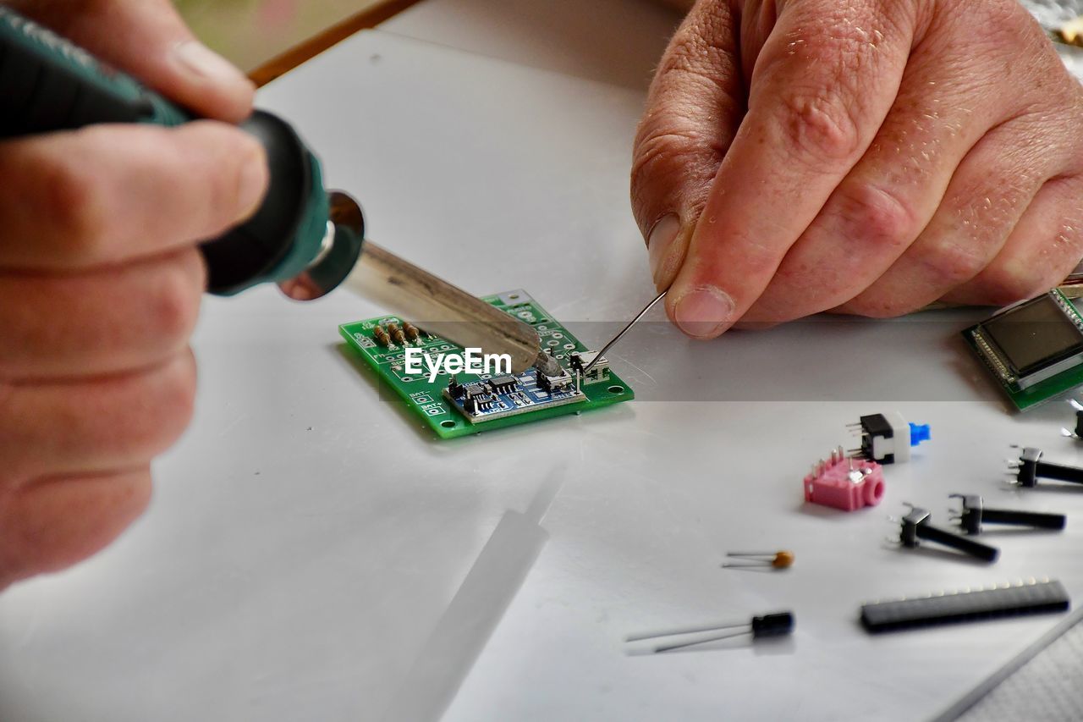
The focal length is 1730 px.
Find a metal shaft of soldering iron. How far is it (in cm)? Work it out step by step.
Position in the image: (444, 308)
Edges: (358, 265), (559, 371)
Span in pixels = sqrt((559 - 358)^2 + (371 - 265)^2) = 227 px
Physical span ≈ 4.3 cm
Distance = focal length * physical span / span in pixels = 1730 * 4.3 / 227 = 32.8 cm
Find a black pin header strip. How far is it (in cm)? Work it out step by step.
Position in the image: (965, 607)
Edges: (861, 618), (1067, 594)
Span in pixels = sqrt((1067 - 861)^2 + (618 - 594)^2) = 207 px
Physical span ≈ 4.0 cm
Distance = focal length * physical span / span in pixels = 1730 * 4.0 / 207 = 33.4 cm
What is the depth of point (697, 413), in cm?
39.2
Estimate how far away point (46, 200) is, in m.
0.259
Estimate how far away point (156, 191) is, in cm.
26.4
